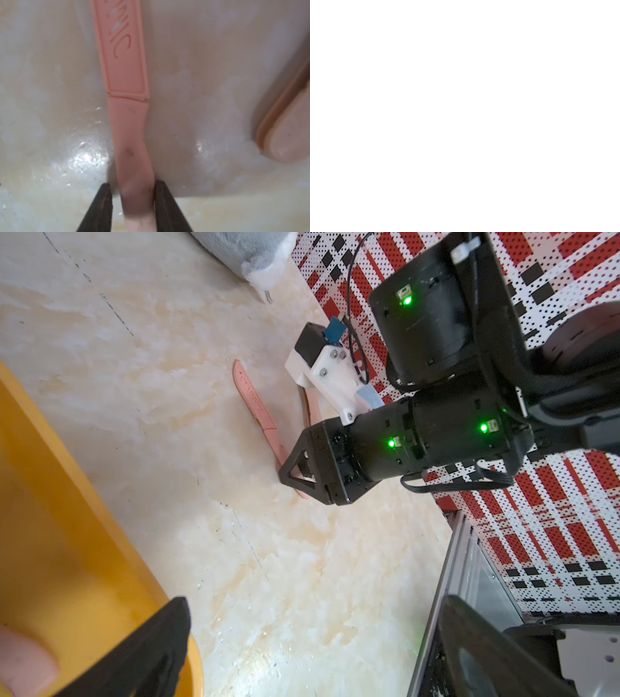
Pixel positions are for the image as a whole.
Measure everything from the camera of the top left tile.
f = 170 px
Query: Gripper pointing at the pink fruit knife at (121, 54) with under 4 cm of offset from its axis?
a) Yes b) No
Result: b) No
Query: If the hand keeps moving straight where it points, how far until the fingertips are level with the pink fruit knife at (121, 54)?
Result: 0.6 in
